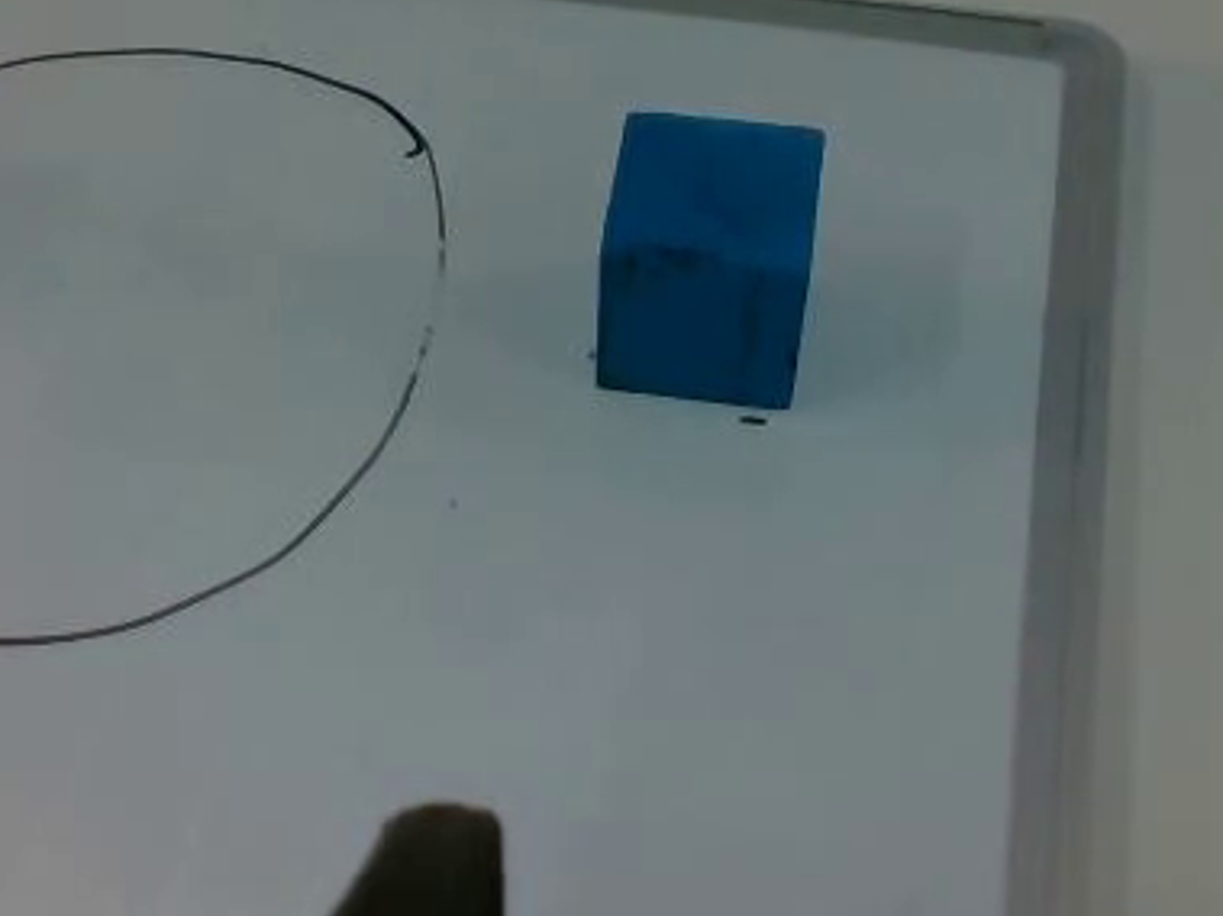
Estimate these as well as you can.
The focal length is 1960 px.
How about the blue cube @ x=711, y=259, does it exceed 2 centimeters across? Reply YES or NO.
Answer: YES
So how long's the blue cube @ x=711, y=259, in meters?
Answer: ~0.068 meters
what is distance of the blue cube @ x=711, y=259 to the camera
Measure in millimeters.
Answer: ~447 millimeters
